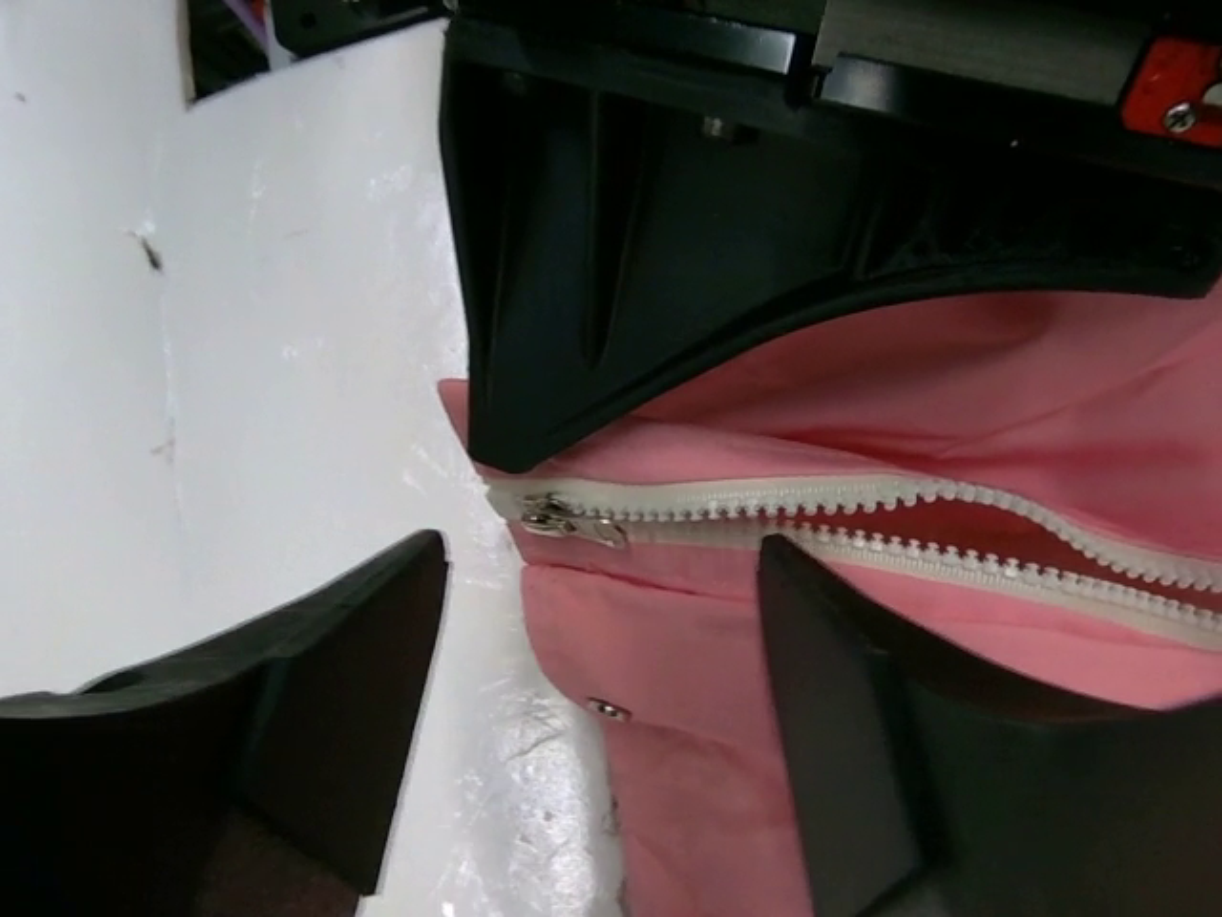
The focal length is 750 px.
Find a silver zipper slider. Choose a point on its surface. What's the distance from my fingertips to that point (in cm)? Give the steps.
Where the fingertips would meet: pixel (598, 549), depth ≈ 14.9 cm
Silver zipper slider: pixel (545, 516), depth ≈ 16.7 cm
Forward = object depth − fingertip depth = 16.7 − 14.9 = 1.8 cm
Right of the fingertips ≈ -1.3 cm
Down from the fingertips ≈ -0.5 cm
Distance = √(forward² + right² + down²) = √(1.8² + (-1.3)² + (-0.5)²) = 2.3 cm
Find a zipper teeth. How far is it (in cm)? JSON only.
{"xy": [715, 501], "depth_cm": 14.7}
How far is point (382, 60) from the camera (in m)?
0.27
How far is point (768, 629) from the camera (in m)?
0.14
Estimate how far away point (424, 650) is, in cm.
13.4
